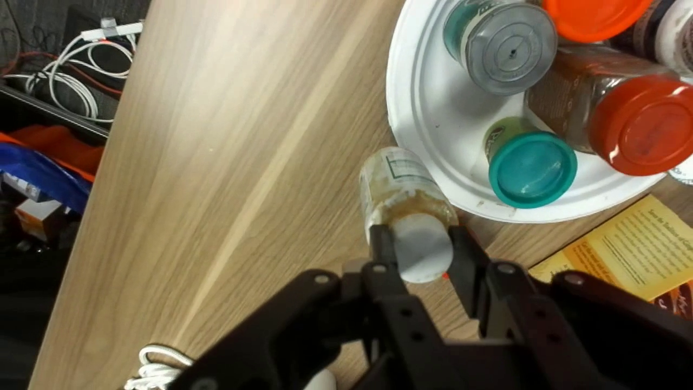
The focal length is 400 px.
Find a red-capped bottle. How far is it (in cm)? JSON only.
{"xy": [644, 124], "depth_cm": 17.2}
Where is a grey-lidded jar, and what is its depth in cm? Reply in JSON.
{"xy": [511, 52], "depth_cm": 19.9}
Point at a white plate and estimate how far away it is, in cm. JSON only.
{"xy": [433, 124], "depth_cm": 28.5}
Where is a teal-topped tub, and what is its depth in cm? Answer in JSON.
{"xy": [533, 169], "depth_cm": 24.9}
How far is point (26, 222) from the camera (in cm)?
123.3
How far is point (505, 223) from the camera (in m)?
0.329
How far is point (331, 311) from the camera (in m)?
0.116
